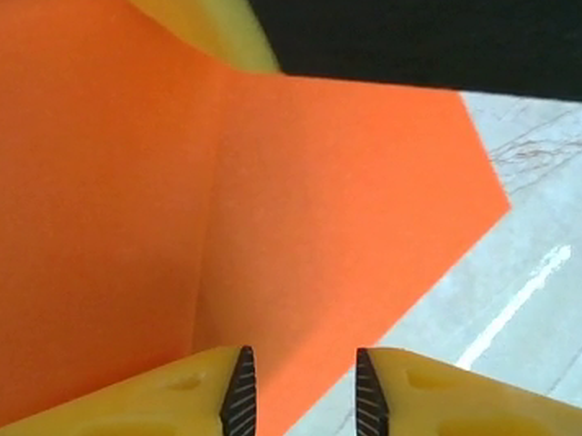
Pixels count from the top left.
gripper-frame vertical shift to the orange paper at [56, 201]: Up: 25 mm
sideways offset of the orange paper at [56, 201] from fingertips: Left: 35 mm
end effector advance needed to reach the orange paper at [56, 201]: 9 mm
